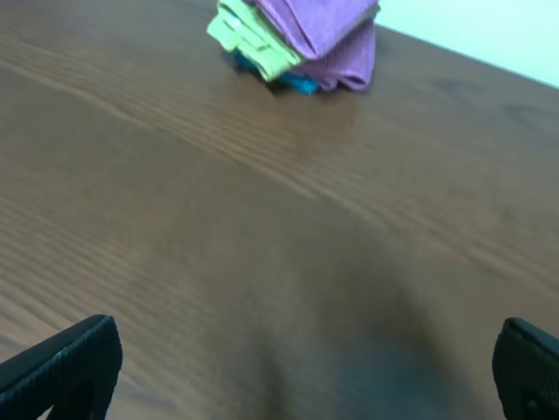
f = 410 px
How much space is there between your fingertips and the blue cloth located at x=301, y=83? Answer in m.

0.37

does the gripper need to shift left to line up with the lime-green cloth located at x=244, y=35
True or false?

true

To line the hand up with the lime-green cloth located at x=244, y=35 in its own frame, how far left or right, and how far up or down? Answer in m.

0.06 left, 0.04 up

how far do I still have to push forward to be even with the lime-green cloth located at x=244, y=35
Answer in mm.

338

